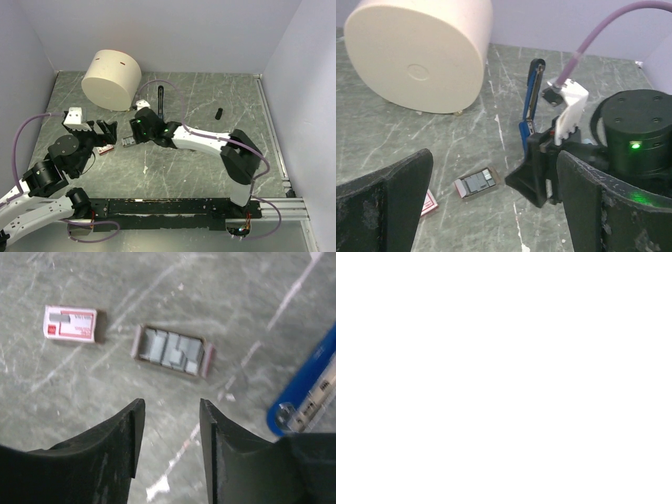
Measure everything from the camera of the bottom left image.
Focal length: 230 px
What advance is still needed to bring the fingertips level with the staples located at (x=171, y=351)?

Roughly 9.3 cm ahead of the tips.

